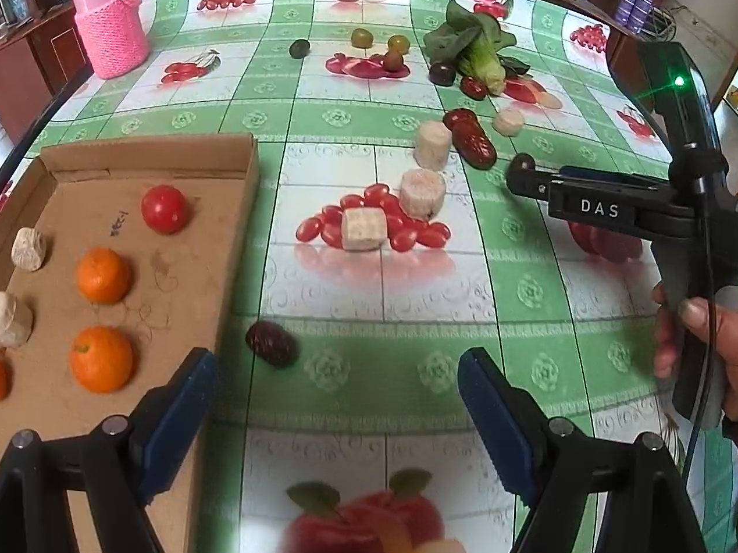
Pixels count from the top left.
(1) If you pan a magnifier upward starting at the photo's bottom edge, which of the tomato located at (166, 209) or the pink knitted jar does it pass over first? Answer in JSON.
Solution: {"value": "the tomato"}
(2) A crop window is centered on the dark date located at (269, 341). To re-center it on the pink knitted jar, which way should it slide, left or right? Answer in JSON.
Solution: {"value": "left"}
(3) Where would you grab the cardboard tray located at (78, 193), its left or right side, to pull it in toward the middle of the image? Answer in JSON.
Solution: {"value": "right"}
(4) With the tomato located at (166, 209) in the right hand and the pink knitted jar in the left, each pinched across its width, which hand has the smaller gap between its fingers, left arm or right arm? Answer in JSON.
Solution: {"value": "right arm"}
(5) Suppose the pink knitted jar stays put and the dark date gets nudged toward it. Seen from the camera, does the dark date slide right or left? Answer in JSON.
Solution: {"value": "left"}
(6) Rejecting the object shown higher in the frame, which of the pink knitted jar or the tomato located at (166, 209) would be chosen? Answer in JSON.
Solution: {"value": "the tomato"}
